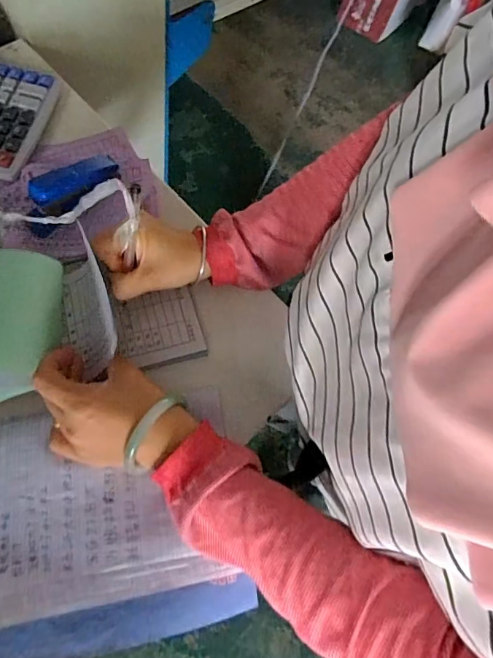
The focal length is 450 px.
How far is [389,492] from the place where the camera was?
247 mm

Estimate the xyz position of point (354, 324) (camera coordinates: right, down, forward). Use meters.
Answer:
(0.063, -0.006, 0.288)

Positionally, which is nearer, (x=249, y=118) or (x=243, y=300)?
(x=243, y=300)

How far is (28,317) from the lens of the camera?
371mm

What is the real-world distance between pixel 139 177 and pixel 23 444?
28.2 cm

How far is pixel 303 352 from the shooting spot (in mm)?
347

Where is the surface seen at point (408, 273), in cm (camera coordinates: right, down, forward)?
(7.8, -2.9, 23.5)

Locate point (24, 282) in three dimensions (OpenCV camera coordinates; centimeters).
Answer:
(-19.8, -4.1, 38.0)

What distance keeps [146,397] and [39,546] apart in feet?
0.443

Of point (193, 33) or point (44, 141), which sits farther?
point (193, 33)

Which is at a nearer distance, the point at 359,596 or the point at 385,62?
the point at 359,596

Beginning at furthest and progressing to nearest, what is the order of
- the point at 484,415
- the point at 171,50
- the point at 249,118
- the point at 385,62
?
the point at 385,62 > the point at 249,118 > the point at 171,50 > the point at 484,415

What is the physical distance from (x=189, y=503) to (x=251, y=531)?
0.144 ft

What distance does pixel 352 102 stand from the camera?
176.5 centimetres

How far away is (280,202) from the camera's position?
400 mm

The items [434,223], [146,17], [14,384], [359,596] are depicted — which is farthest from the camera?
[146,17]

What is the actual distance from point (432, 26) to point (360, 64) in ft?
0.939

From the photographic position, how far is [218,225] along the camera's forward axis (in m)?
0.402

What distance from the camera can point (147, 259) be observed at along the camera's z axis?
0.380m

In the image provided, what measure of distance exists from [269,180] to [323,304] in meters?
1.359

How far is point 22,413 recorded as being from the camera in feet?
1.245

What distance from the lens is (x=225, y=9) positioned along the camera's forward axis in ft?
3.188

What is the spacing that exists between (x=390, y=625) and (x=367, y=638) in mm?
14
